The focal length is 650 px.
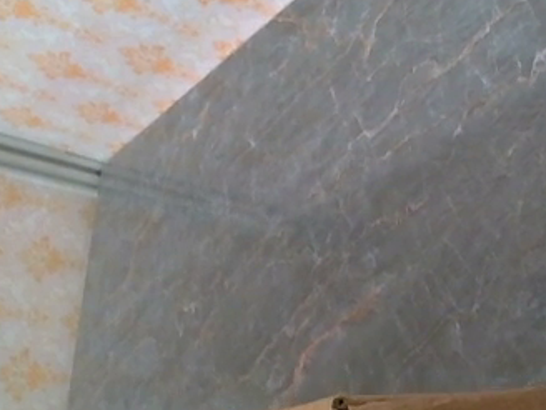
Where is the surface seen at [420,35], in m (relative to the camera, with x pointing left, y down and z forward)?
(-0.082, -0.094, 0.359)

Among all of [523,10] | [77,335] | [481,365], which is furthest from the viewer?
[77,335]

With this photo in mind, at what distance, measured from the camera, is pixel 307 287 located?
39.7 centimetres

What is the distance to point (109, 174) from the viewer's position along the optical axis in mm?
810

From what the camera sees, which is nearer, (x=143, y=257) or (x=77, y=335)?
(x=143, y=257)

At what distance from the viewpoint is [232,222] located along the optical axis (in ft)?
1.651

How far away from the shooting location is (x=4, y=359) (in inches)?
31.56

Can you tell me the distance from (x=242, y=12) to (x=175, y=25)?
67 millimetres

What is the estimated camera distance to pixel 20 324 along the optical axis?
822 millimetres

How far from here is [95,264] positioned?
0.773 m

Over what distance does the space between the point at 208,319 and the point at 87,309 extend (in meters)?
0.304

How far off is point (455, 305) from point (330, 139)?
160 mm

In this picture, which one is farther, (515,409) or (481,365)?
(481,365)

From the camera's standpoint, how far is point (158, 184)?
658 millimetres

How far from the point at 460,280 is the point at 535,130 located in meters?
0.075

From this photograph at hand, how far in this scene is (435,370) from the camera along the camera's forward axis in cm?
29.0

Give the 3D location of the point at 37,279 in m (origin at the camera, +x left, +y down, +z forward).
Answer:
(0.284, 0.092, 0.847)

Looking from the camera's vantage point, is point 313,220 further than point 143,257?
No

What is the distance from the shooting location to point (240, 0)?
554mm

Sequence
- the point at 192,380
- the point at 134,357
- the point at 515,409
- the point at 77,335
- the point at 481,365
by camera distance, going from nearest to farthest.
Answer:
the point at 515,409
the point at 481,365
the point at 192,380
the point at 134,357
the point at 77,335

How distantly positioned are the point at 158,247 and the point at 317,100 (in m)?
0.250

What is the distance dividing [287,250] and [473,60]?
174mm

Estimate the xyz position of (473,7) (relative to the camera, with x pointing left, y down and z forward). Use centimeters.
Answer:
(-10.3, -10.1, 32.6)
